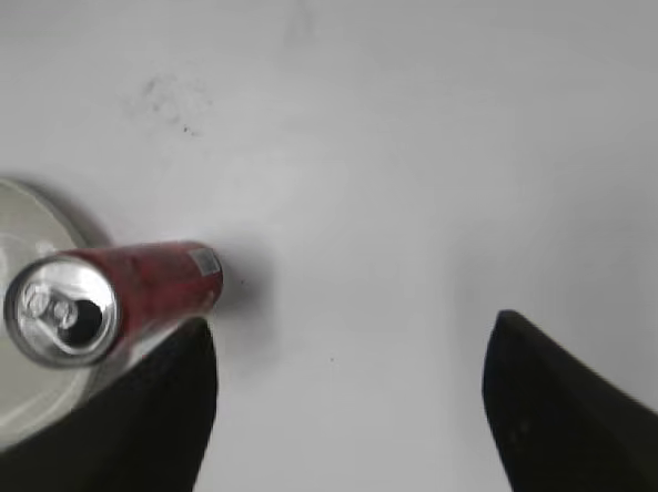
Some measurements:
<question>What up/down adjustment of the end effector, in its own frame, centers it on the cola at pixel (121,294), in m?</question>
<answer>Down: 0.051 metres.</answer>
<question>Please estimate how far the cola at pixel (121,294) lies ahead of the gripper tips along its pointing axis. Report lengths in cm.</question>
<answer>12.2 centimetres.</answer>
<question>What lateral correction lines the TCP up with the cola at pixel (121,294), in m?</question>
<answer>Left: 0.103 metres.</answer>
